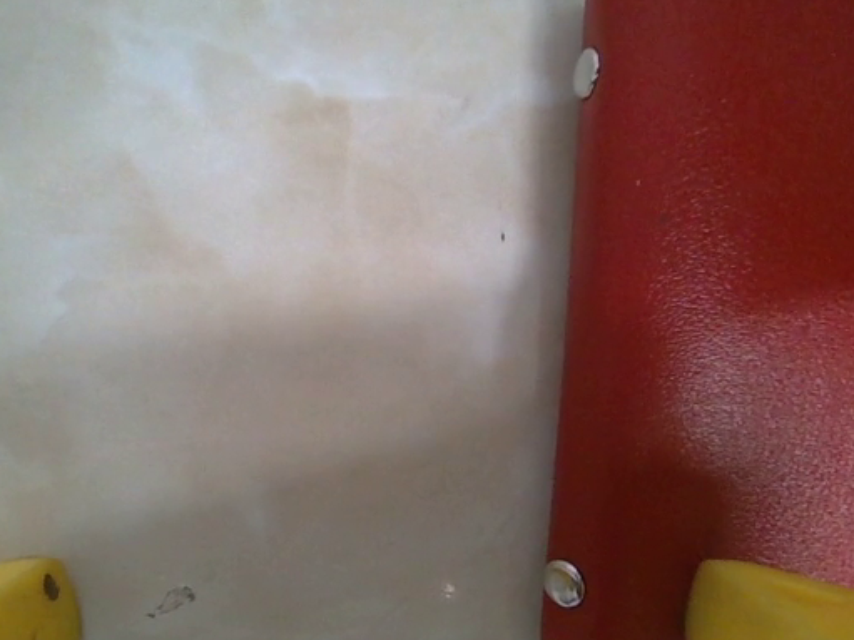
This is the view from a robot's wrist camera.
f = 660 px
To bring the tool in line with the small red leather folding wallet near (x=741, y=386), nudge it right.
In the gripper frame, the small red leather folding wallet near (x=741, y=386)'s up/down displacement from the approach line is 0.028 m up.
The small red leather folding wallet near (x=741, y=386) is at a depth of 0.090 m.
